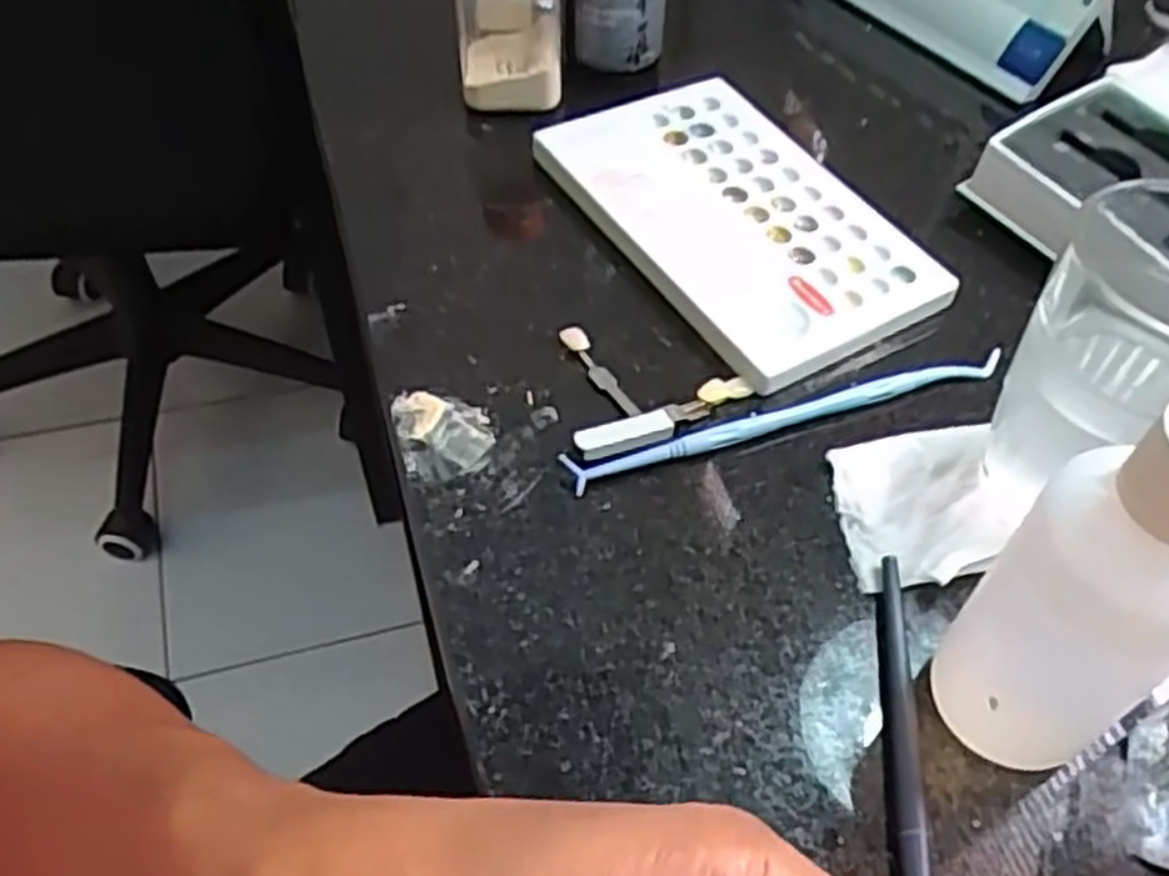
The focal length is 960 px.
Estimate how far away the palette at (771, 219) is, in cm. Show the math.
Opposite edges: (533, 137), (956, 292)
True size ≈ 17.6 cm
Size in the image = sqrt((956 - 533)^2 + (292 - 137)^2) = 451 px
Distance = focal length * true size / size in the image = 960 * 17.6 / 451 = 37.5 cm
